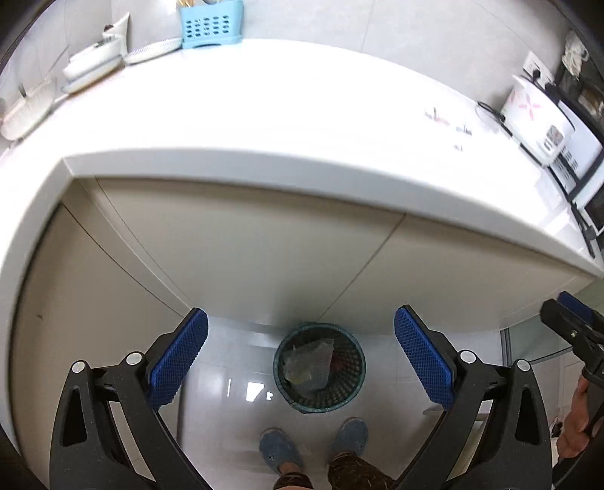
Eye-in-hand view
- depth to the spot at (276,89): 228mm
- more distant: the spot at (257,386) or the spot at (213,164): the spot at (257,386)
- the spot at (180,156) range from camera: 168mm
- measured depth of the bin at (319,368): 770mm
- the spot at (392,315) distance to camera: 568mm
